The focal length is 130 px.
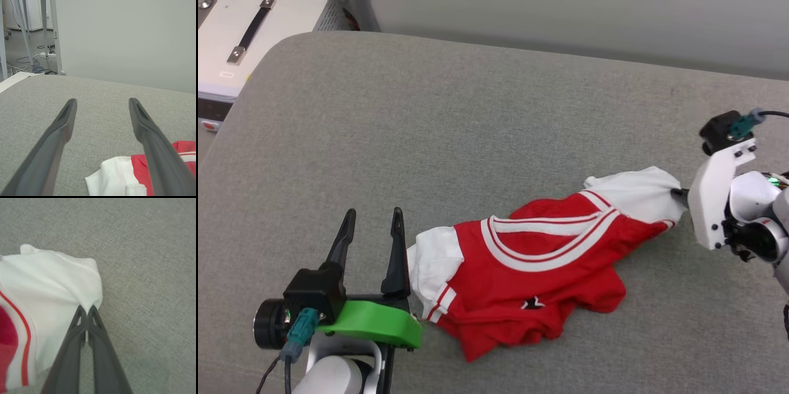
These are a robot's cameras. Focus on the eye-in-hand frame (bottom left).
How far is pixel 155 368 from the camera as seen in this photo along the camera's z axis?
14.0 cm

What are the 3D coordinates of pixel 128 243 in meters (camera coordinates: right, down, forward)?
(0.034, -0.060, 0.156)

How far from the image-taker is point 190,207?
0.17m

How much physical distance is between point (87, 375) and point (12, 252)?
163 millimetres

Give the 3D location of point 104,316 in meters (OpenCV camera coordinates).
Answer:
(0.006, 0.022, 0.143)

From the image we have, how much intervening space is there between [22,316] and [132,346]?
0.12m

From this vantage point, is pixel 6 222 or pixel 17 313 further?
pixel 6 222

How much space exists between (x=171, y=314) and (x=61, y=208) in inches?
6.91

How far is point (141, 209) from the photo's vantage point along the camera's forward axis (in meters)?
0.17

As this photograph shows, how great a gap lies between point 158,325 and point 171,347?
2.5 centimetres

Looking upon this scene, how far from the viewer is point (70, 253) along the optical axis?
0.492 feet

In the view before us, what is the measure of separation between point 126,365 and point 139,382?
2.1 centimetres

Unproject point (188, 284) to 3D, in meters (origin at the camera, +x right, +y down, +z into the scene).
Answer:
(0.097, -0.012, 0.153)

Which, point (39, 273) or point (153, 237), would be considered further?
point (153, 237)

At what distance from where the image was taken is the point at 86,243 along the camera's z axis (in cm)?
15.3

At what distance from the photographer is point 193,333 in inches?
5.76

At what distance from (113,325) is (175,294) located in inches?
2.91

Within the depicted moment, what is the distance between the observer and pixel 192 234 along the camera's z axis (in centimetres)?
16.5

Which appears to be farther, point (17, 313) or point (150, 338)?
point (150, 338)

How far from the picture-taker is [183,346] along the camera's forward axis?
0.473 feet

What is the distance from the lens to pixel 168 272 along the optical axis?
154 millimetres
